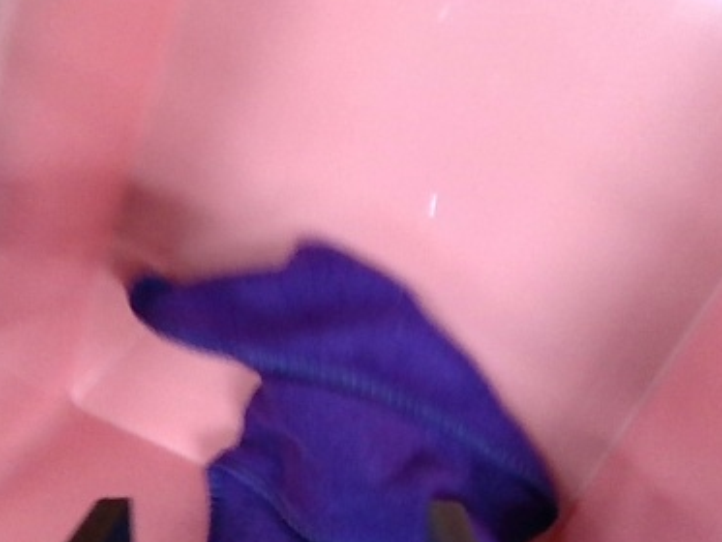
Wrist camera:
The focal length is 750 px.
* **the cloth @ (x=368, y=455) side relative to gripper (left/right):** right
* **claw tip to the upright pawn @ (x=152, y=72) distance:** not in this picture
